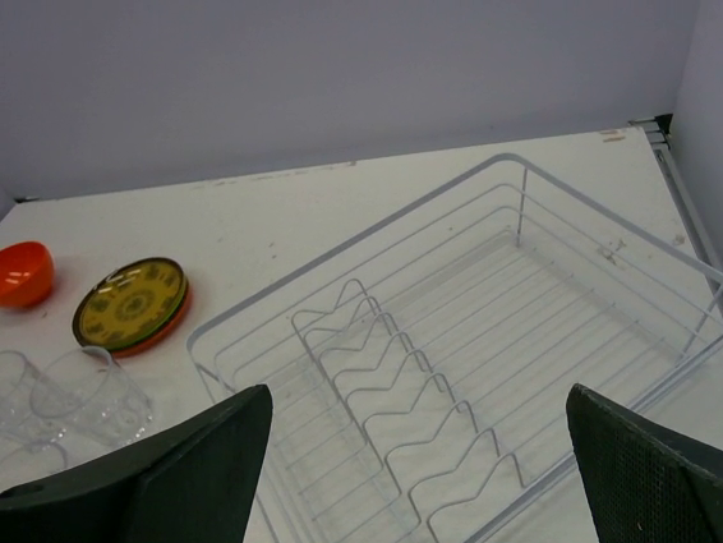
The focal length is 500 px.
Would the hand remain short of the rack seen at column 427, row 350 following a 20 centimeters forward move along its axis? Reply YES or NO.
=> YES.
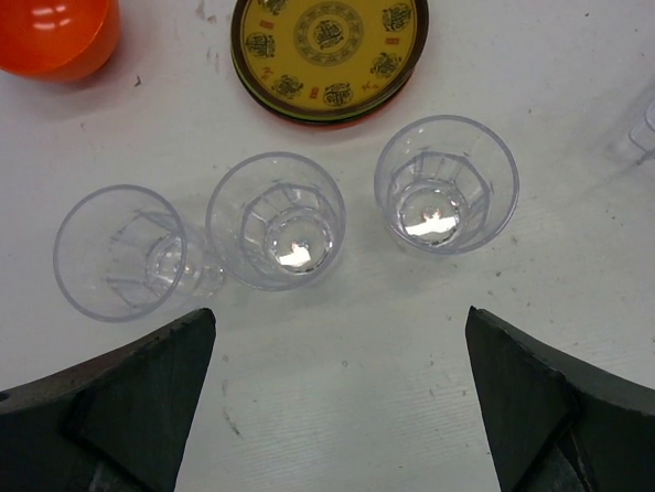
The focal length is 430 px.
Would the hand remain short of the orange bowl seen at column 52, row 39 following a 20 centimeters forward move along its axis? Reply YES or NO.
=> YES.
